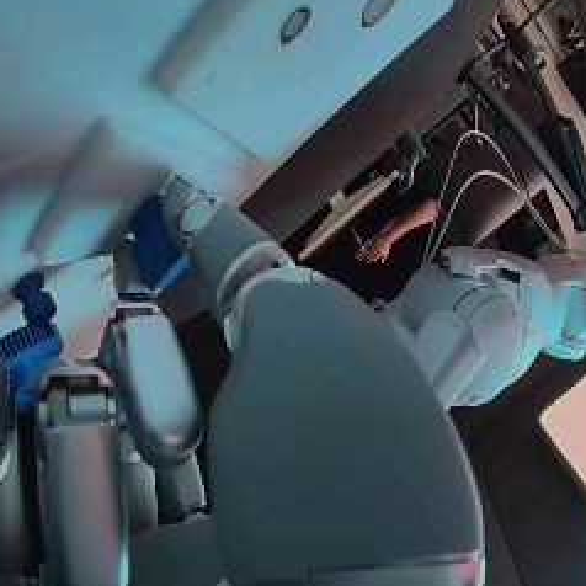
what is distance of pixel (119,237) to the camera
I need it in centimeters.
Roughly 12.3 centimeters from the viewpoint.
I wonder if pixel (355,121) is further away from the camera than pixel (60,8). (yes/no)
Yes
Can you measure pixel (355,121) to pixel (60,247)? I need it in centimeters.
Roughly 25.7 centimeters.
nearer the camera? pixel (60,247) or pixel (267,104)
Pixel (60,247) is closest.
